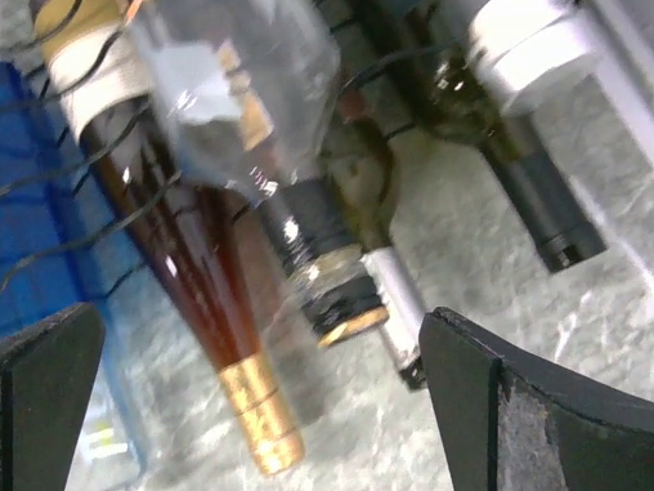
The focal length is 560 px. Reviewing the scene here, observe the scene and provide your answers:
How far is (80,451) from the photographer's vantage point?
11.48 inches

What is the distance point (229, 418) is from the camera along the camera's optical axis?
1.150 feet

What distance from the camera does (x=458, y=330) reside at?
124mm

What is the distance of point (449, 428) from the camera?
4.98 inches

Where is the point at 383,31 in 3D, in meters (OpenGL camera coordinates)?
(0.029, 0.113, -0.300)

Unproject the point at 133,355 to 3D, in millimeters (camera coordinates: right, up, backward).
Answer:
(-132, -74, -368)

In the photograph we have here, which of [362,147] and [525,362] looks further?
[362,147]

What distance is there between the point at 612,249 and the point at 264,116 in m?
0.23

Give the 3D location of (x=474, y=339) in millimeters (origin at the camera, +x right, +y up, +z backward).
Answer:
(29, -19, -115)

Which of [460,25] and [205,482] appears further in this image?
[205,482]

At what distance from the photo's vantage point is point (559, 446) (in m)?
0.08

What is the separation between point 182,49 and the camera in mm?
189

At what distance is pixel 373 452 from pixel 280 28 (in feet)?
0.81

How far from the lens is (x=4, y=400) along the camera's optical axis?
94mm

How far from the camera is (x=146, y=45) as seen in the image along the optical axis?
0.626 ft

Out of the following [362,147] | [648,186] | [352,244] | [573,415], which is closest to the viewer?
[573,415]

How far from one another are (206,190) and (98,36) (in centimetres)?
11.0

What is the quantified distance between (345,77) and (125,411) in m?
0.22

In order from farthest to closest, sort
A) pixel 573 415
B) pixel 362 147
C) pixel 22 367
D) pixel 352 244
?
pixel 362 147, pixel 352 244, pixel 22 367, pixel 573 415

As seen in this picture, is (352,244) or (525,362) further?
(352,244)

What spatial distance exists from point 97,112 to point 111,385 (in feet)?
0.51

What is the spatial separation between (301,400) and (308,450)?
30 millimetres

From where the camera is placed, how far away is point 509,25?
18.2 centimetres
